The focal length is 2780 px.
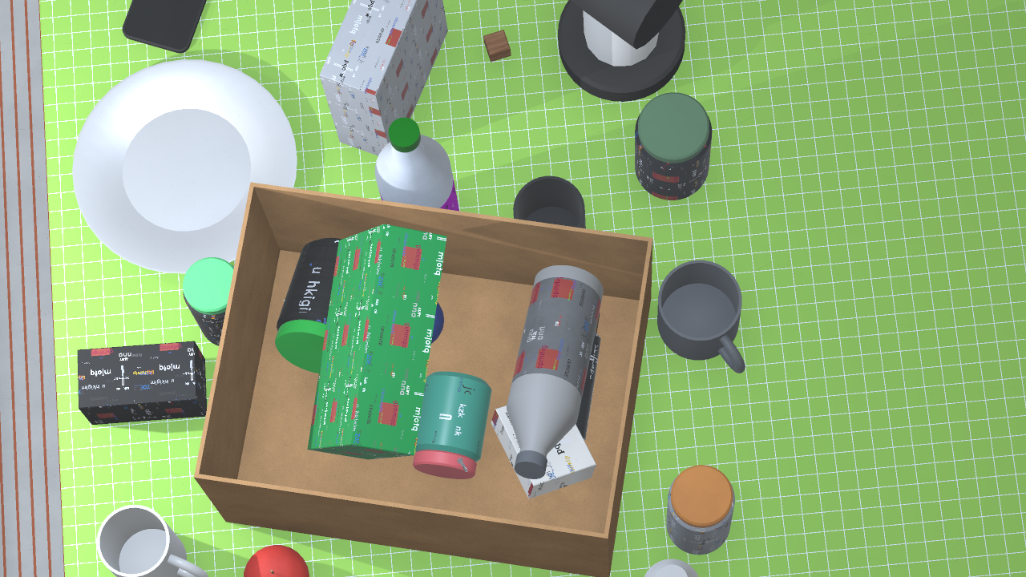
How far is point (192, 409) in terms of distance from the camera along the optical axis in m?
2.862

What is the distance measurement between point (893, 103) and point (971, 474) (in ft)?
1.344

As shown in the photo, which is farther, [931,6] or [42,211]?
[42,211]

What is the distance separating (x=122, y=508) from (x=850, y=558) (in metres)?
0.738

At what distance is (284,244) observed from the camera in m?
2.915

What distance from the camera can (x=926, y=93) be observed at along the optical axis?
2.963 m

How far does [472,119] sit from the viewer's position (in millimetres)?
2975

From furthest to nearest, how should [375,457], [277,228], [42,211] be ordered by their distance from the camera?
[42,211] → [277,228] → [375,457]

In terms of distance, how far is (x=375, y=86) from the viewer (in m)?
2.769

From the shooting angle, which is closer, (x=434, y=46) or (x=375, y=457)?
(x=375, y=457)

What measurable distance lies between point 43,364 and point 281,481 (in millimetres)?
1090

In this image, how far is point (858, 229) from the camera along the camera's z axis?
292.4 centimetres

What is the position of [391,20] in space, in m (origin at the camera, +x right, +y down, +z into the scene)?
(-0.122, -0.269, 2.788)

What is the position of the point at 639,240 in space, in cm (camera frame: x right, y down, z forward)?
(12.3, -4.6, 270.3)

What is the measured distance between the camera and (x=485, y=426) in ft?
9.316

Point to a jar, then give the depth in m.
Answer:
(700,510), 2.698 m

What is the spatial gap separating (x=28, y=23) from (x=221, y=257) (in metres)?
1.210

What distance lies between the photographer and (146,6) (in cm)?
301.7
